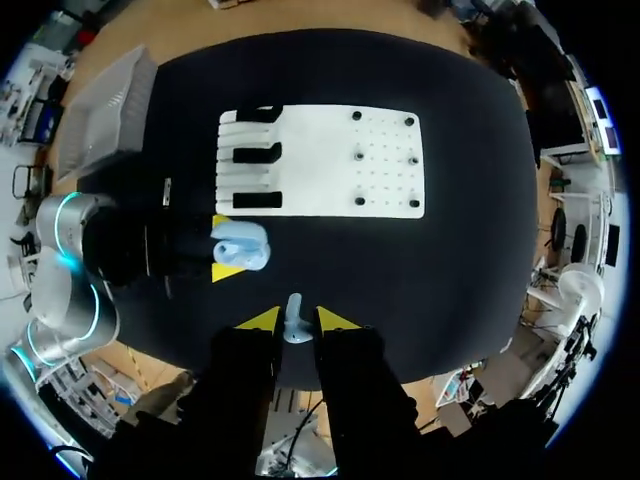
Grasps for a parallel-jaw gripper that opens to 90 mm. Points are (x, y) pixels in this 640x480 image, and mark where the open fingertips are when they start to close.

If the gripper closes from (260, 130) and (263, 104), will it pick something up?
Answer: Yes

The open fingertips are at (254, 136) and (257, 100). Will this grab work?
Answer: Yes

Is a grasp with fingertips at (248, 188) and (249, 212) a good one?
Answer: Yes

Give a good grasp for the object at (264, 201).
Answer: [[260, 185], [260, 215]]

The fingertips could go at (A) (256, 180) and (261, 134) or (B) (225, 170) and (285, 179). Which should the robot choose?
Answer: A

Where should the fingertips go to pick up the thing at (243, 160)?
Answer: [[259, 172], [260, 141]]

